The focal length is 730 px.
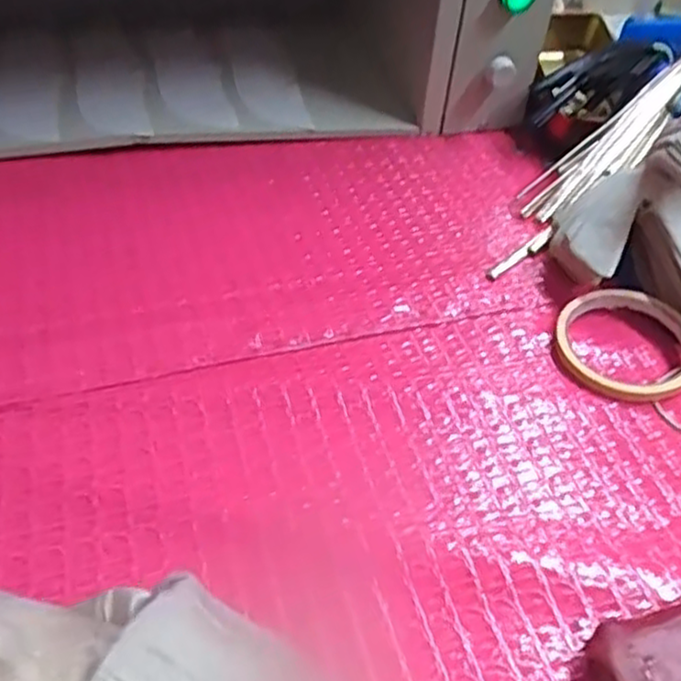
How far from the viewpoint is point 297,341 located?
1.625 feet

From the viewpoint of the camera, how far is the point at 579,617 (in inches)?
15.00

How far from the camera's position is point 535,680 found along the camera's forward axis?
35.8cm

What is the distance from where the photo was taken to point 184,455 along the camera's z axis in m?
0.42

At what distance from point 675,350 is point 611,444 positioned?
0.10 meters

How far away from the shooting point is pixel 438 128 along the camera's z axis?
70.5 centimetres

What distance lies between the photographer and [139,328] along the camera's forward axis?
496mm

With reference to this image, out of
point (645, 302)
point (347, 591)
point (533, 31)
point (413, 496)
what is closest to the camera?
point (347, 591)

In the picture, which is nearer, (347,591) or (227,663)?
(227,663)

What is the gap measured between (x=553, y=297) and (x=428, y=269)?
9.3cm

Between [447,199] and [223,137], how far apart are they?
0.22m

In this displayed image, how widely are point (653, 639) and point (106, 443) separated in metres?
0.29

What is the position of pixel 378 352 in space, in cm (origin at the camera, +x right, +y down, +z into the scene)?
(2.5, 0.7, 49.3)

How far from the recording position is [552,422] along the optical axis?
46.8cm

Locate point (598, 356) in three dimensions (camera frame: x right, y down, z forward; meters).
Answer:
(0.175, 0.010, 0.512)

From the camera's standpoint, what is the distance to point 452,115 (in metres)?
0.69

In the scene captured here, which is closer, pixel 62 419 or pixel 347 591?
pixel 347 591

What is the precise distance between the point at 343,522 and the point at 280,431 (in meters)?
0.07

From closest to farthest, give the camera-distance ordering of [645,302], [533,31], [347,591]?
[347,591] < [645,302] < [533,31]

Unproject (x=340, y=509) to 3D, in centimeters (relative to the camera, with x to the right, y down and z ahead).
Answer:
(-0.1, 9.1, 40.9)

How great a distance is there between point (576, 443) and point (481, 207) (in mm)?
244

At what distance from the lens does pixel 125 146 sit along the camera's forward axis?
2.093ft

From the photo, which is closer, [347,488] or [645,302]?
[347,488]
